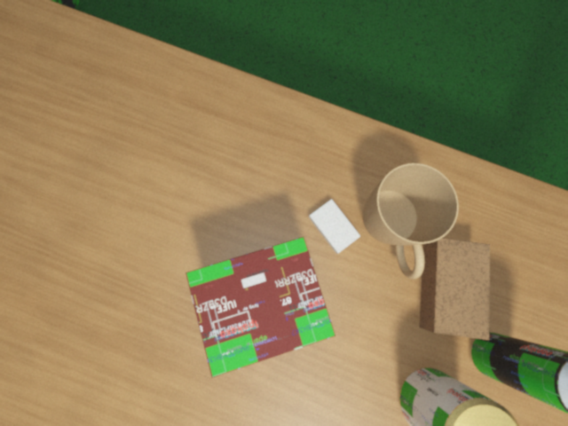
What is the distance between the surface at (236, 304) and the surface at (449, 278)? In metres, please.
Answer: Around 0.25 meters.
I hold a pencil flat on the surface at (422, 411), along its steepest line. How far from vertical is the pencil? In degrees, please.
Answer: Around 0 deg.
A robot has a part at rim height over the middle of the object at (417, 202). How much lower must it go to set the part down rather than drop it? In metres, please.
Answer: Around 0.08 meters.
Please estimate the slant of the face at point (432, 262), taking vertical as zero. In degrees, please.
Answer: Around 1 deg.
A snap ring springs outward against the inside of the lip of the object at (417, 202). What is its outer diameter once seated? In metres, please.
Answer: Around 0.09 meters.
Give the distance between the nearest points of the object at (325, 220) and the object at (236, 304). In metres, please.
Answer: Around 0.03 meters.
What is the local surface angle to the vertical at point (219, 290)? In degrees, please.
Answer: Around 90 deg.
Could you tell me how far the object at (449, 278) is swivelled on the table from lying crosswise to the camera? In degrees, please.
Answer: Around 83 deg.
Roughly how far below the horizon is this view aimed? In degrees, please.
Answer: Around 79 deg.
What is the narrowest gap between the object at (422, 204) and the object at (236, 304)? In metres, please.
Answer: Around 0.09 meters.
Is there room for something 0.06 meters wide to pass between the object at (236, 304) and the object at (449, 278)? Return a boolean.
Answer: True
